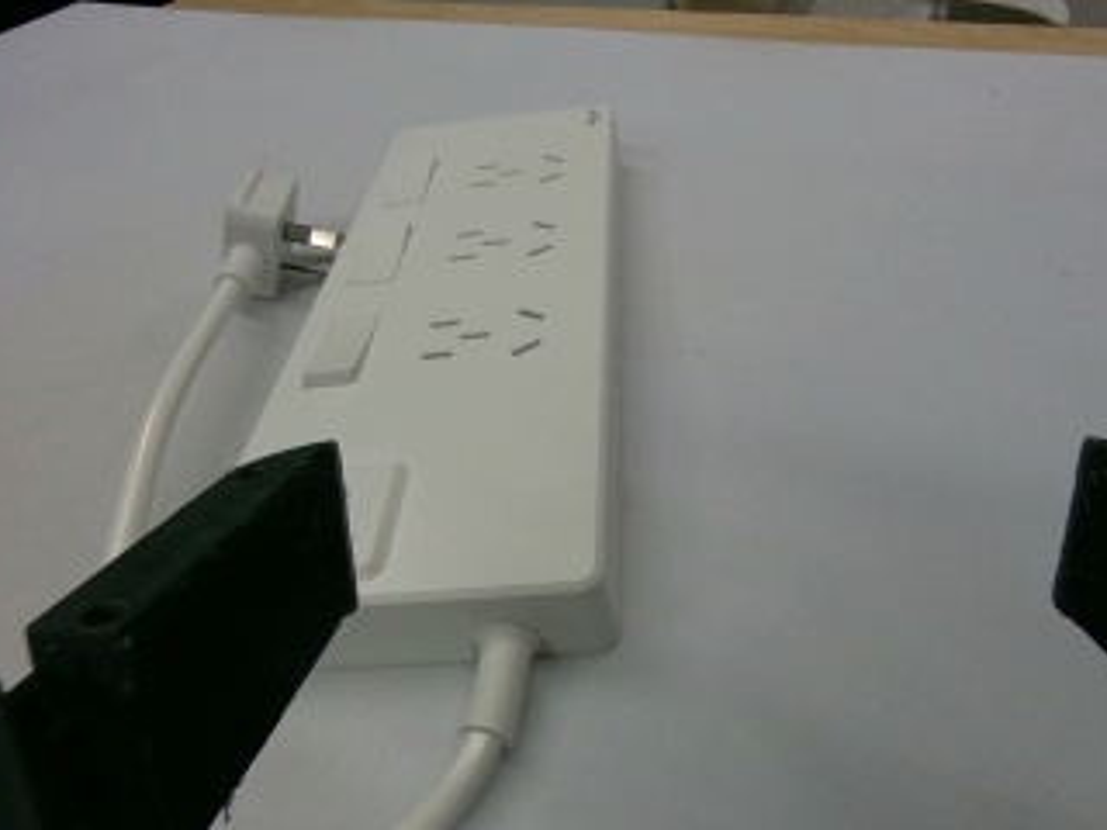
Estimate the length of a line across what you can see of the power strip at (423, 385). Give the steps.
Real size ≈ 8.6 cm
Edges: (275, 385), (614, 385)
Size in the image = 614 - 275 = 339 px
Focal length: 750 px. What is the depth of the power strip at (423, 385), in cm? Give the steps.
Depth = focal length × real size / size in the image = 750 × 8.6 / 339 = 19.0 cm
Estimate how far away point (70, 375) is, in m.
0.244
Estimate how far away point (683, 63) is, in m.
0.372
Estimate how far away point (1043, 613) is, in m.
0.150
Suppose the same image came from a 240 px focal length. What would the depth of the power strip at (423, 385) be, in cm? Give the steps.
Depth = focal length × real size / size in the image = 240 × 8.6 / 339 = 6.1 cm
